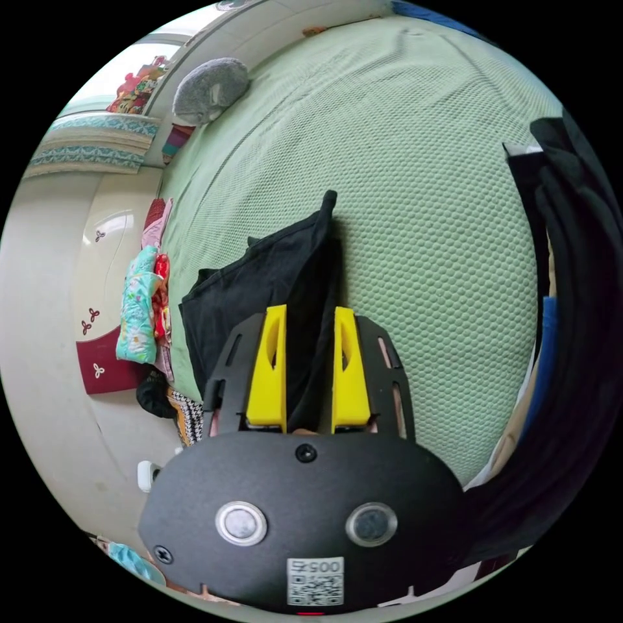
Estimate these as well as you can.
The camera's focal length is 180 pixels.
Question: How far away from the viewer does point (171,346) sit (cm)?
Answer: 69.1 cm

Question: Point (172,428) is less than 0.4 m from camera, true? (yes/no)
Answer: No

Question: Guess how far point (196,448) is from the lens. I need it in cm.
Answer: 4.2 cm

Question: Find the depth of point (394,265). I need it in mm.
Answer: 164 mm

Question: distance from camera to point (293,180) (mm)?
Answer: 230 mm

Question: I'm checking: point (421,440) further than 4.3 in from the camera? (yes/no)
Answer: Yes

